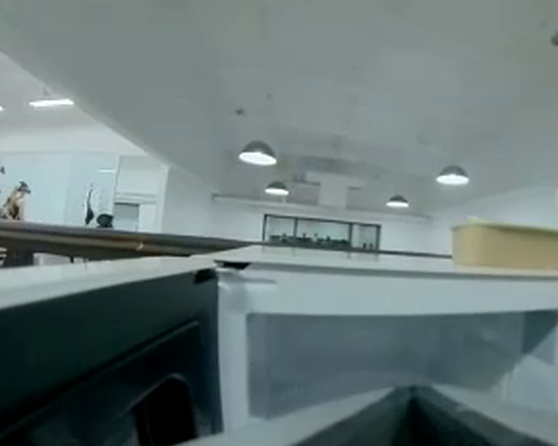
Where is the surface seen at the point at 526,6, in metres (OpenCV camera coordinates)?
(2.192, -2.338, 1.854)

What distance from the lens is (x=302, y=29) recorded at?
10.390 ft

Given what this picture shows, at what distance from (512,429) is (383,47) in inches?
153.56

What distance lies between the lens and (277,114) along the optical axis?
4894 mm

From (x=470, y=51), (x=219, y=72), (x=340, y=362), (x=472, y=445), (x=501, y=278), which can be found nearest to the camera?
(x=472, y=445)

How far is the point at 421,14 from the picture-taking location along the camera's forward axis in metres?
2.499

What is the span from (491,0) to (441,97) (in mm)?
1653

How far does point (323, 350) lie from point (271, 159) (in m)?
4.134

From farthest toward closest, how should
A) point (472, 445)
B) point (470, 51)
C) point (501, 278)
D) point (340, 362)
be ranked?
1. point (470, 51)
2. point (340, 362)
3. point (501, 278)
4. point (472, 445)

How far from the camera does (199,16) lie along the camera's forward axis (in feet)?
10.315

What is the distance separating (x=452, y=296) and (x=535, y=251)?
0.164 m

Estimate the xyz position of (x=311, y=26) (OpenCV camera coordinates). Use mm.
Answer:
(214, -2236, 3079)

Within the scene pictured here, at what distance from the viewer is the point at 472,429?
0.189 feet

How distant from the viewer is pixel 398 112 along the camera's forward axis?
13.621 feet

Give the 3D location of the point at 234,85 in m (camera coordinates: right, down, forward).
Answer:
(-0.725, -1.958, 4.296)

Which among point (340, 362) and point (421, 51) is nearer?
point (340, 362)

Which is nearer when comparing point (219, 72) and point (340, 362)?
point (340, 362)

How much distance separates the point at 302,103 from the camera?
4506mm

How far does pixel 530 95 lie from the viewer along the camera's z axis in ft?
9.342

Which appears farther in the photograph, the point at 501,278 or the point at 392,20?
the point at 392,20

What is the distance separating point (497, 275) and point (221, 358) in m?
0.227

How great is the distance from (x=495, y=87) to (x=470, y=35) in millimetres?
984

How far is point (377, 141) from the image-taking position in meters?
5.018
